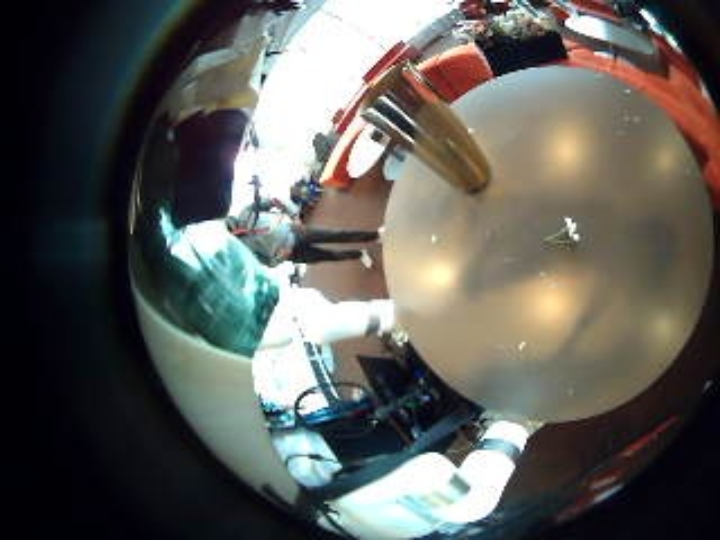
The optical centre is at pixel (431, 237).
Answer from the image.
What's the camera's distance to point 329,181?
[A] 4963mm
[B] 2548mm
B
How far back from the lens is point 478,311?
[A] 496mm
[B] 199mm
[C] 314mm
C
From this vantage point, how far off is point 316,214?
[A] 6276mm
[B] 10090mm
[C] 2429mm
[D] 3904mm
D
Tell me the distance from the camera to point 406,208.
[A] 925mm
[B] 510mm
B
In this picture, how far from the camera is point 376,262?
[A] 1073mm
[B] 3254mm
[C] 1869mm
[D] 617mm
C
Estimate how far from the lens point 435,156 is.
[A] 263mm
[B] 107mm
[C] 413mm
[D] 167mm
A
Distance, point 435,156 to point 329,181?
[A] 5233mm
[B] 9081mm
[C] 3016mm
C
